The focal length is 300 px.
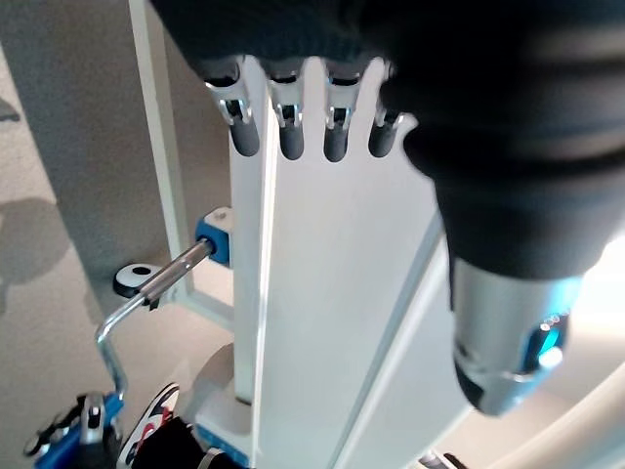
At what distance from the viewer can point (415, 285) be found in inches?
7.81

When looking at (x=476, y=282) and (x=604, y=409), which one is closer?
(x=476, y=282)

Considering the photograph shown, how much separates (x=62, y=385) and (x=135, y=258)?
0.949 ft

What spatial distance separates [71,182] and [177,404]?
0.703 meters

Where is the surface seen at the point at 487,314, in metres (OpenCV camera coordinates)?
(0.036, 0.014, 0.067)

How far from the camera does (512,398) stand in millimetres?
77

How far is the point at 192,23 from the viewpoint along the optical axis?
6.7 cm

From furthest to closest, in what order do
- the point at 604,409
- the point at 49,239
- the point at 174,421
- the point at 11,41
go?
the point at 174,421
the point at 49,239
the point at 11,41
the point at 604,409

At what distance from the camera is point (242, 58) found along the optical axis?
9.9 cm

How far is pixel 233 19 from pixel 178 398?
1078 mm

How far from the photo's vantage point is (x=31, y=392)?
22.49 inches

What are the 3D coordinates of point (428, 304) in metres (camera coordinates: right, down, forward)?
(0.070, 0.035, 0.201)

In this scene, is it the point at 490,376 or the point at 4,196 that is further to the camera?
the point at 4,196

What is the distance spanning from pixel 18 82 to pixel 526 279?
610mm

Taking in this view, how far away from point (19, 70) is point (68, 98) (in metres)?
0.064

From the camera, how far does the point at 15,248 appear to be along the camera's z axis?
471mm

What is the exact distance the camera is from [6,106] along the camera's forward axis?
0.403 meters

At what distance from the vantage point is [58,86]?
443 mm

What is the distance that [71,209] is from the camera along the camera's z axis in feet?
1.696

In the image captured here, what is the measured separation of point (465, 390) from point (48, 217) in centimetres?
63.5

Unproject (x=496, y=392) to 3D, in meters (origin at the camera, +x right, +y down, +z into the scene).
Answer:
(0.044, 0.036, 0.078)

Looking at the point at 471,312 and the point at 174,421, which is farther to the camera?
the point at 174,421

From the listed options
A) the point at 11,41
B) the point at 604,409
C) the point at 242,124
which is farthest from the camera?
the point at 11,41
